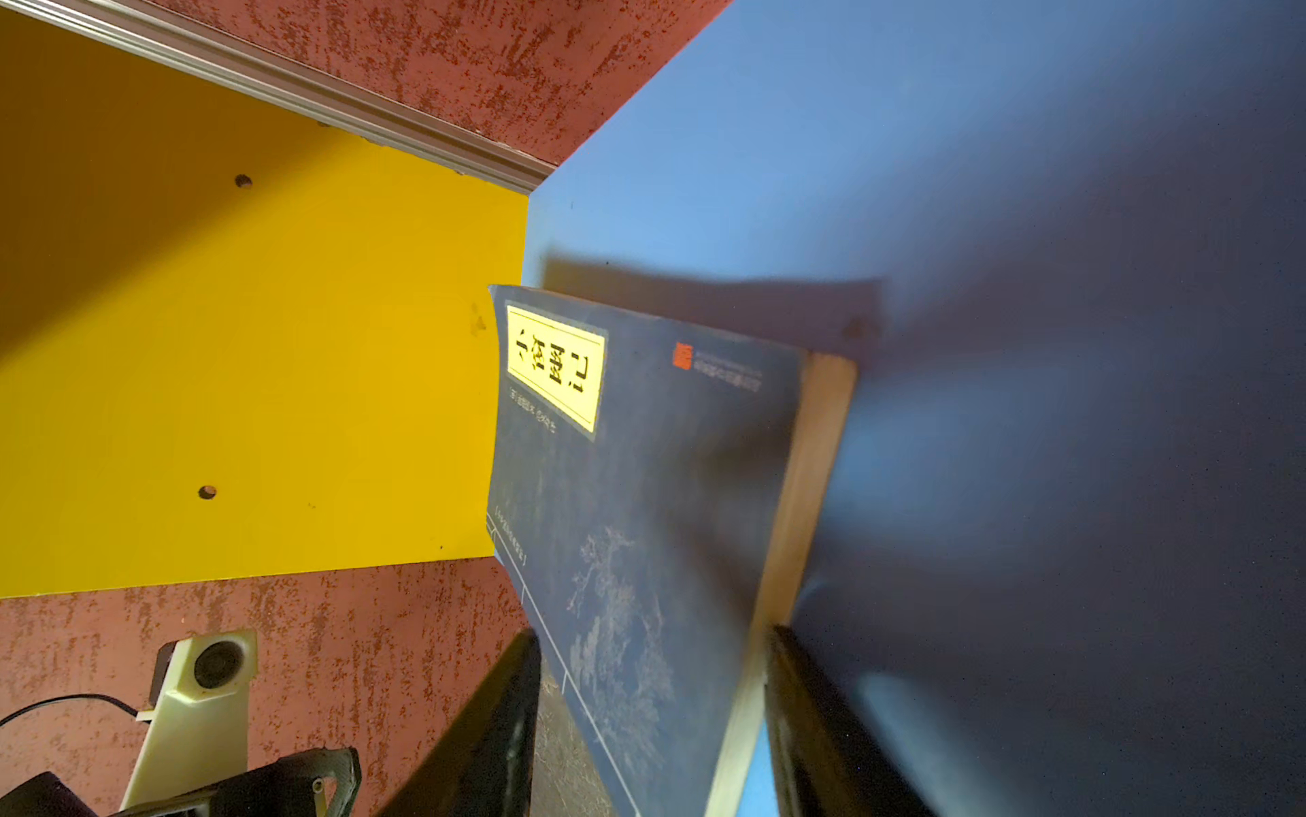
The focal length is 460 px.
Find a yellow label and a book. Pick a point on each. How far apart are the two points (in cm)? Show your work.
Yellow label: pixel (555, 353), depth ≈ 18.3 cm
Book: pixel (668, 429), depth ≈ 11.7 cm
Offset in the image plane ≈ 4.8 cm
Depth offset = 18.3 − 11.7 = 6.6 cm
Total distance = √(offset in the image plane² + depth offset²) = √(4.8² + 6.6²) = 8.2 cm
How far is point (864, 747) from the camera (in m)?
0.064
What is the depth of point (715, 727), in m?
0.097
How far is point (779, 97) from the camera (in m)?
0.115
